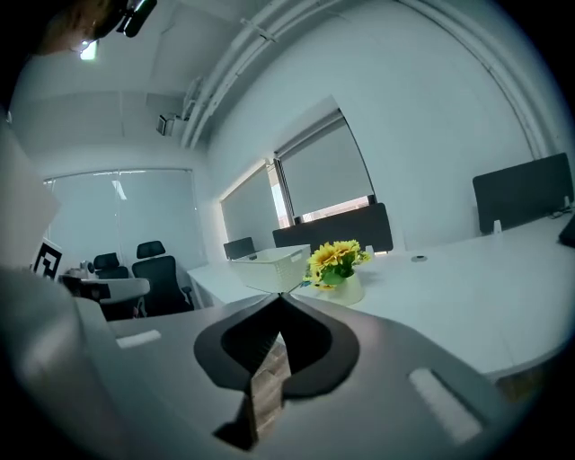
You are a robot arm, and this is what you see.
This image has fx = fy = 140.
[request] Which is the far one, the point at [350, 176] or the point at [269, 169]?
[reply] point at [269, 169]
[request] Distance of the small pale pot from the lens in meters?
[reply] 0.33
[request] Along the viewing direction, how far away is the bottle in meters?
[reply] Not visible.
